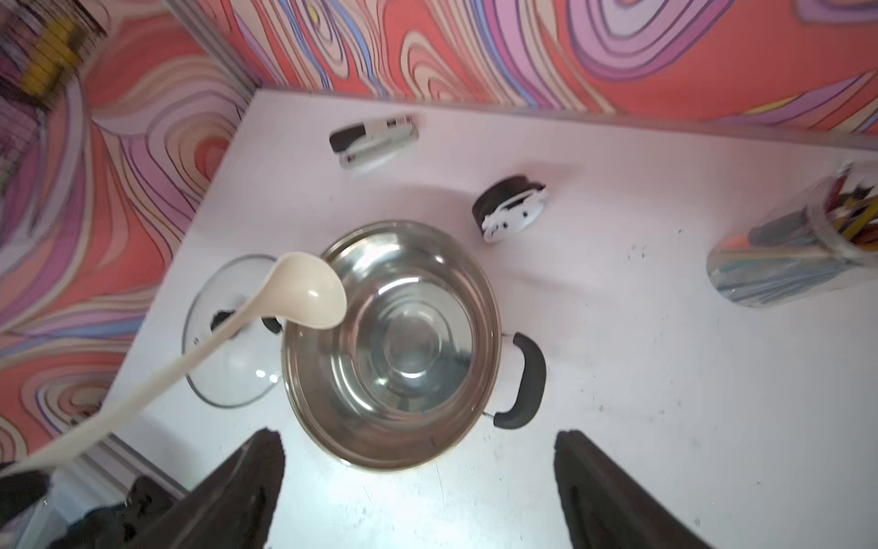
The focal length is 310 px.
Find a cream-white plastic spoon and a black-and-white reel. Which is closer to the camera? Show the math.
Cream-white plastic spoon: pixel (300, 294), depth ≈ 31.8 cm
Black-and-white reel: pixel (507, 207), depth ≈ 37.7 cm
Depths: 31.8 < 37.7
Closer: cream-white plastic spoon
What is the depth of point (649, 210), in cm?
42.4
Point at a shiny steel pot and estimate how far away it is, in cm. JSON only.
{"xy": [391, 378], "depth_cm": 45.6}
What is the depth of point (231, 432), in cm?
49.7
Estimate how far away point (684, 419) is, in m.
0.352
